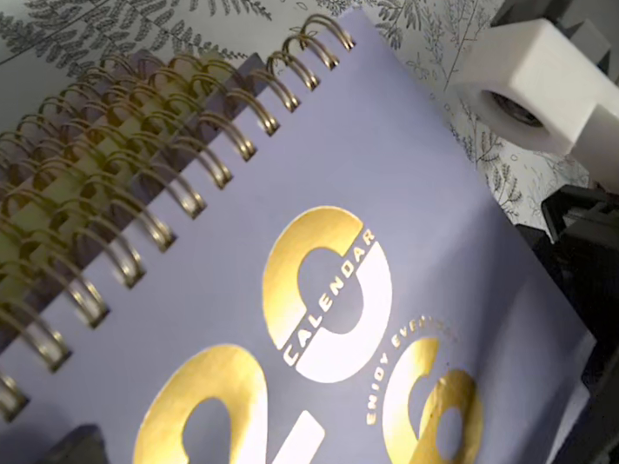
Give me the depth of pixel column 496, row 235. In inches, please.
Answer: 6 inches
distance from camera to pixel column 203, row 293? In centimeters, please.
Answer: 12 centimeters
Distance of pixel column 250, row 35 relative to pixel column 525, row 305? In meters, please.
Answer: 0.16 meters
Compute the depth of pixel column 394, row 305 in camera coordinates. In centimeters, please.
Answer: 15 centimeters
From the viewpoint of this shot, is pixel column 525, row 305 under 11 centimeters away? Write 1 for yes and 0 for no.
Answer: 0
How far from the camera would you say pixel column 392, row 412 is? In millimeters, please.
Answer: 147 millimeters
